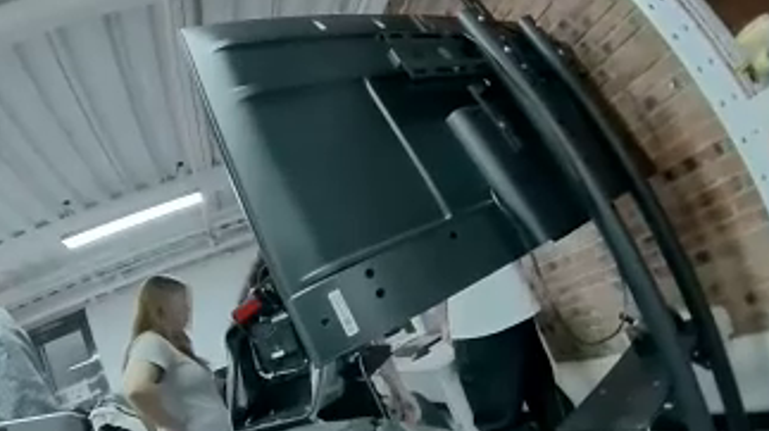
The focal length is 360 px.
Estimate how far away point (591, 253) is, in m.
1.364
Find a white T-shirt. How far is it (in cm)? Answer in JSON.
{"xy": [501, 301], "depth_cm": 115.3}
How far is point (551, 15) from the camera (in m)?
1.113
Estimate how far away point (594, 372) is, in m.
1.530
